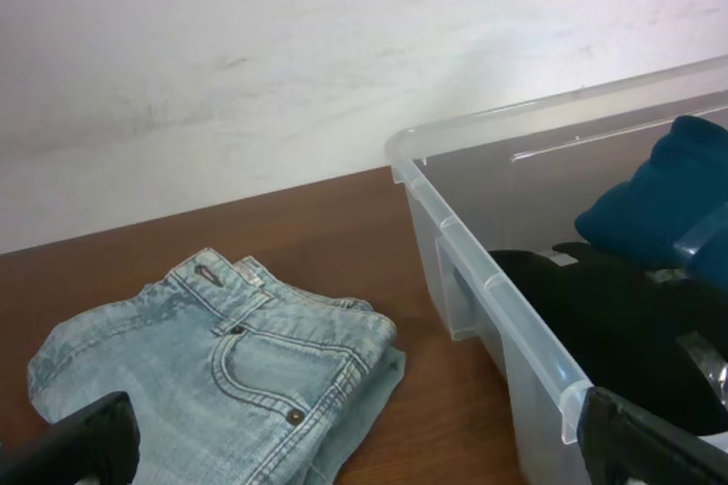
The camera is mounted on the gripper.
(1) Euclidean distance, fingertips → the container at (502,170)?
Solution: The container is 11.9 in away.
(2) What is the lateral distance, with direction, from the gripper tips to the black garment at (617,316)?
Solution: Should be 5.4 in right.
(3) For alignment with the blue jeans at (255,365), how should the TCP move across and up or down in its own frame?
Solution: Aligning the claw with the blue jeans at (255,365) in the tool frame takes 2.8 in left and 5.0 in down.
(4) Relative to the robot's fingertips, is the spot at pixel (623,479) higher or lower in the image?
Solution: In the image, the spot at pixel (623,479) appears lower than the robot's fingertips.
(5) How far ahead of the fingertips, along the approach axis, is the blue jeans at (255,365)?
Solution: Still 6.6 in.
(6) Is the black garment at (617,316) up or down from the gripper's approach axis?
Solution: To aim directly at the black garment at (617,316), the end effector must shift, in its own frame, down.
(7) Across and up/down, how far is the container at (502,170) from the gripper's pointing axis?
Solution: The in-plane displacement from the gripper axis to the container at (502,170) amounts to 4.3 in right and 1.1 in down.
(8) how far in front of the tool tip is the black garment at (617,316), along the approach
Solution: It's 5.2 in.
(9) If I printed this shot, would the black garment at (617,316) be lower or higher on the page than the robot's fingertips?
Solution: The black garment at (617,316) is higher in the shot.
